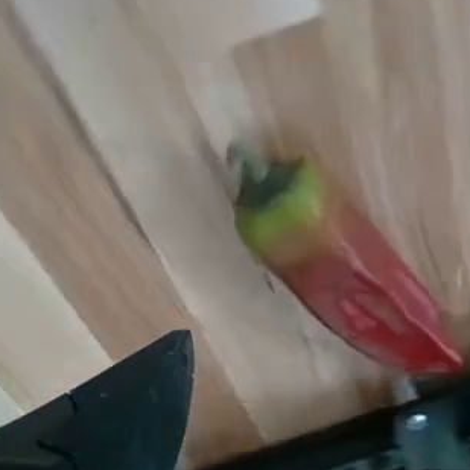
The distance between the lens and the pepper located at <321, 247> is 17.1 centimeters.
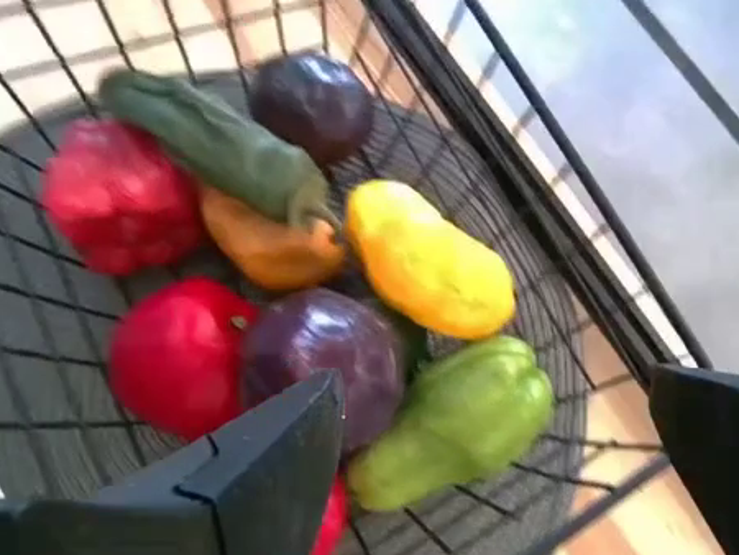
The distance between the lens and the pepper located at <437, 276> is 22.8 centimeters.
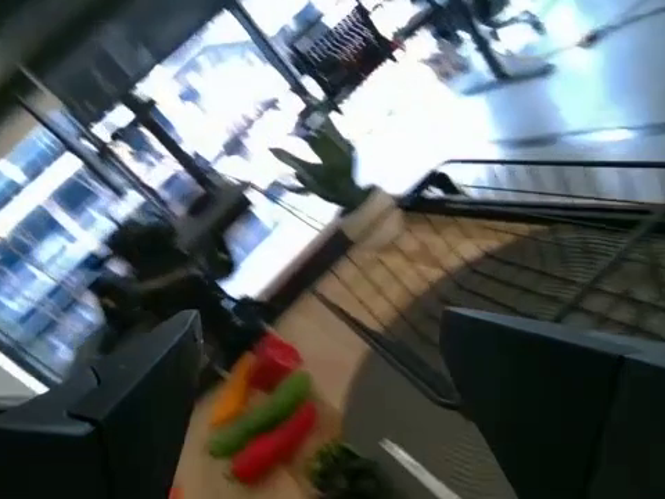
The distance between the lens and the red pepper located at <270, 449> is 51.7 centimeters.
